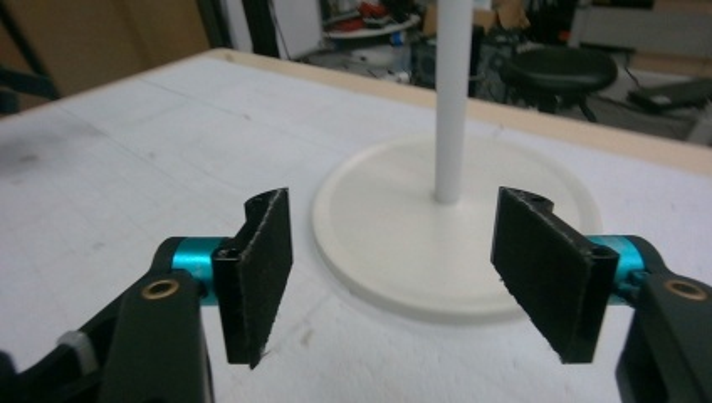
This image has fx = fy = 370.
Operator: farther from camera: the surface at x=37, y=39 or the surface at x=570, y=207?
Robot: The surface at x=37, y=39
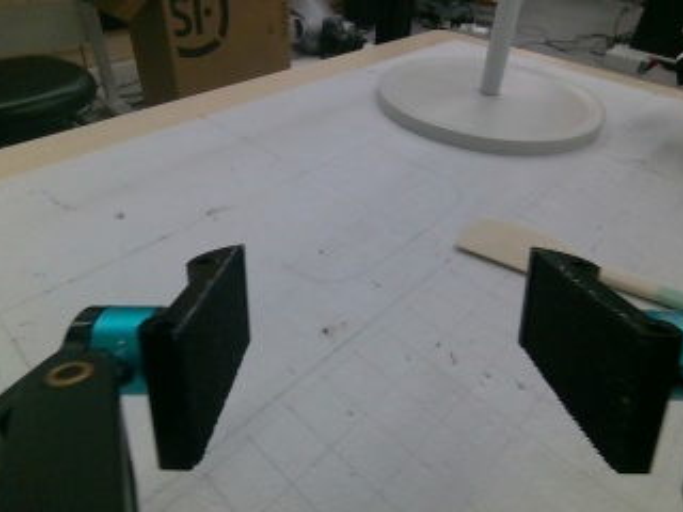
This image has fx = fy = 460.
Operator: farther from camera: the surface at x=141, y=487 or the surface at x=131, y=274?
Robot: The surface at x=131, y=274
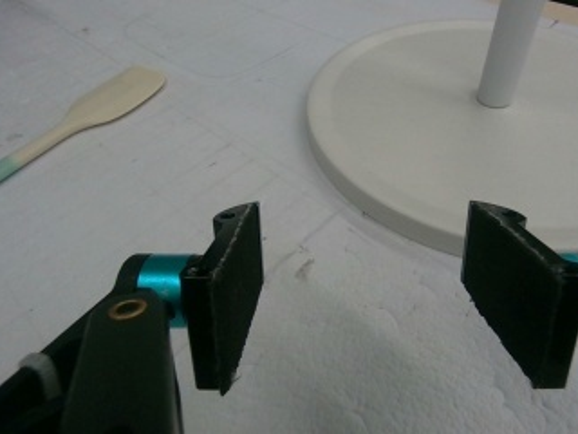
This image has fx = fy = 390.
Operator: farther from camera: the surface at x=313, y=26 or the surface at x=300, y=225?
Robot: The surface at x=313, y=26
